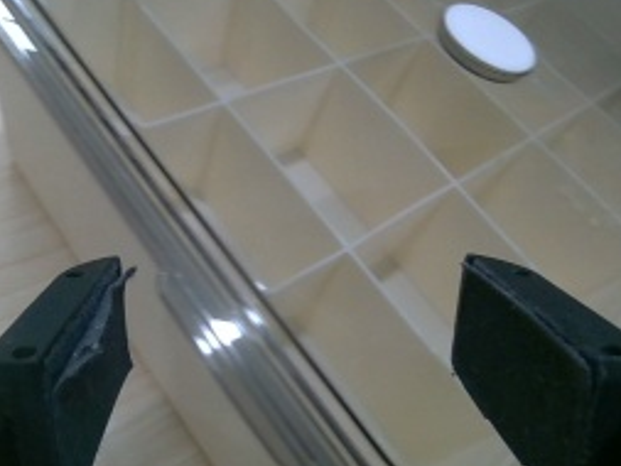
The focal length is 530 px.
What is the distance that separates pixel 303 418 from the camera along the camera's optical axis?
0.289 feet

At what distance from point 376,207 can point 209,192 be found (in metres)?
0.068

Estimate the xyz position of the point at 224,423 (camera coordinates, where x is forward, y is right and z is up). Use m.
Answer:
(0.132, -0.022, -0.049)

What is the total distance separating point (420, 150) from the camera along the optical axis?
0.647 feet

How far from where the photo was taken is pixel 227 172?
18.5cm

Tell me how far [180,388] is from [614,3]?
0.282m

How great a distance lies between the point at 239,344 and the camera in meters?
0.091

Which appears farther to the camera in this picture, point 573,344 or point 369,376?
point 369,376

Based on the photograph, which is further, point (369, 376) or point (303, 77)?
point (303, 77)

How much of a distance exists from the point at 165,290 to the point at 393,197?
133 mm

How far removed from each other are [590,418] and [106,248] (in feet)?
0.380

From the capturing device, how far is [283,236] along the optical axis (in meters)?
0.177

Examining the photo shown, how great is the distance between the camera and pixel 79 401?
0.231 ft

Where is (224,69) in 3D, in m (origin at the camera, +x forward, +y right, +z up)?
(0.244, -0.040, 0.075)

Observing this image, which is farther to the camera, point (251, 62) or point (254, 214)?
point (251, 62)

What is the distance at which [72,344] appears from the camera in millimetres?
69

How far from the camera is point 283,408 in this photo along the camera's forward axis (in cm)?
8.8

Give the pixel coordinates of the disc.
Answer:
(489, 40)
